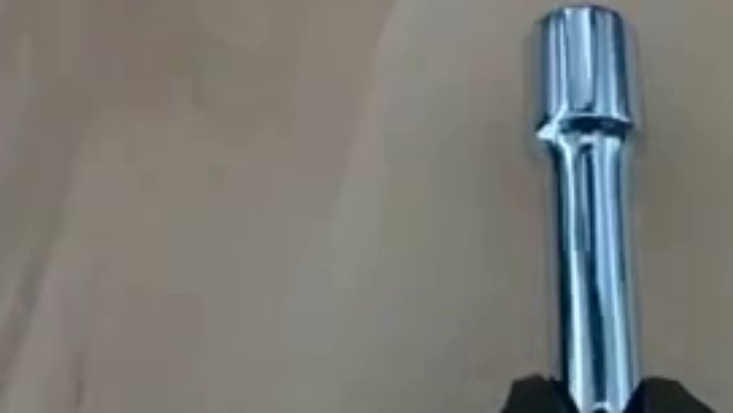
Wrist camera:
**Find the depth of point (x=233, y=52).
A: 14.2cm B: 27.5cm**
A

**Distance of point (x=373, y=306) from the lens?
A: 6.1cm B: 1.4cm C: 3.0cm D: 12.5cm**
D

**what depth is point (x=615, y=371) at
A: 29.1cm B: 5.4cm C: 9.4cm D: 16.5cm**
C

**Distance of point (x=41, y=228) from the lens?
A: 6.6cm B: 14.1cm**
B

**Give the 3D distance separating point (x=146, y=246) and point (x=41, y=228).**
1.7cm

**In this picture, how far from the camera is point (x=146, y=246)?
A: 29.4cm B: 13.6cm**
B

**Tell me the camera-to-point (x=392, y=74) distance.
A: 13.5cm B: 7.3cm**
A

